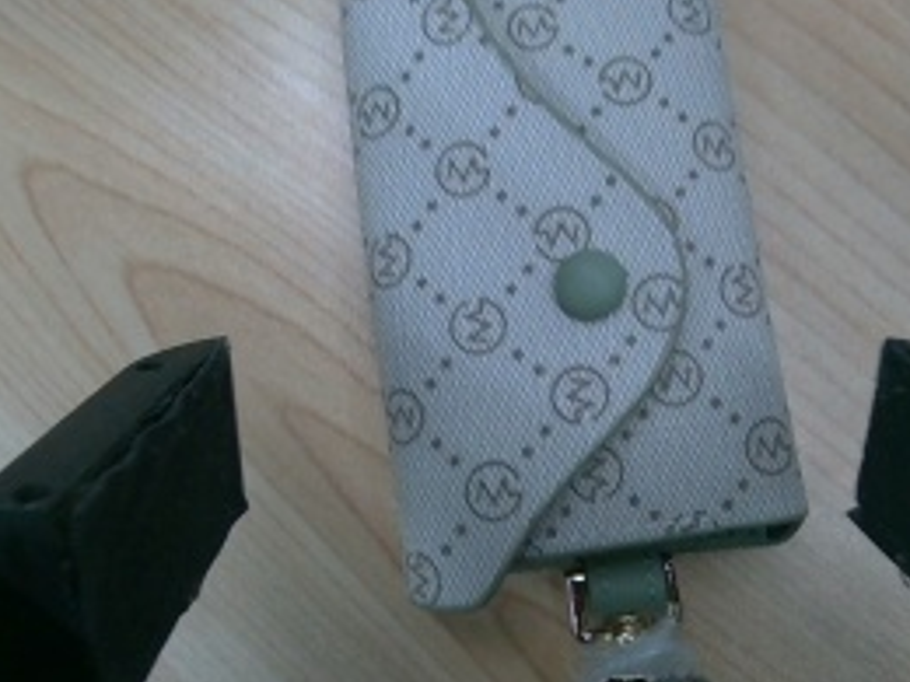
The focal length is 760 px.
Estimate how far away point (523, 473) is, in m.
0.11
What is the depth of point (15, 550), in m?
0.06
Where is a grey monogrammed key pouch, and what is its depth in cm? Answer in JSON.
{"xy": [586, 393], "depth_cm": 11.1}
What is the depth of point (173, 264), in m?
0.14
